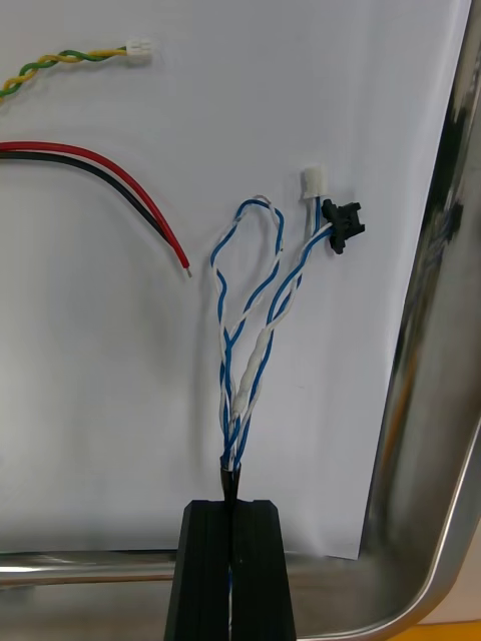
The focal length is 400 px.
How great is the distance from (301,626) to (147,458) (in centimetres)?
8.3

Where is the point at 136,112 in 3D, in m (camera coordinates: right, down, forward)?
(-0.024, -0.053, 0.101)

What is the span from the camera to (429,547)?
0.428 feet

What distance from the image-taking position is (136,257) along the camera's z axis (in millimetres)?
114

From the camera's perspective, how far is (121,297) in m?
0.12

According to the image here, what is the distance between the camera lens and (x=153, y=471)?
0.14 m

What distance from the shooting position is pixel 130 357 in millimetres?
125

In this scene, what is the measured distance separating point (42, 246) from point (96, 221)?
0.02 metres

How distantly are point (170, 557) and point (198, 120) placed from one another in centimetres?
15.5

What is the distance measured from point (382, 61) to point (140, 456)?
0.14m

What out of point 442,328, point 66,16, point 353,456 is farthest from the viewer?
point 353,456

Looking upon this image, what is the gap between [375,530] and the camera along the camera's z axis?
152mm

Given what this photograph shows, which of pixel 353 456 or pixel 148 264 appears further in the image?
pixel 353 456

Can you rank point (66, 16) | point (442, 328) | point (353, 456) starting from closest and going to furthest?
point (66, 16) → point (442, 328) → point (353, 456)

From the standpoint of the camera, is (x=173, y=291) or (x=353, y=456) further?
(x=353, y=456)

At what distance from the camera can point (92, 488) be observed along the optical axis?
142mm

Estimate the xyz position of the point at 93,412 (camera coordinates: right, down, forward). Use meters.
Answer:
(-0.046, 0.031, 0.131)

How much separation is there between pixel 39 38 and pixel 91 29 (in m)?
0.01

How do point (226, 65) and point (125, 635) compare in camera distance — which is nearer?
point (226, 65)

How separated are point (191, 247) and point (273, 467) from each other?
3.35 inches

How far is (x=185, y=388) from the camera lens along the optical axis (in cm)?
13.1

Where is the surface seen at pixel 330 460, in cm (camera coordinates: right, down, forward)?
(3.6, 5.2, 14.6)

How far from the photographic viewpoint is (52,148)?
101 millimetres
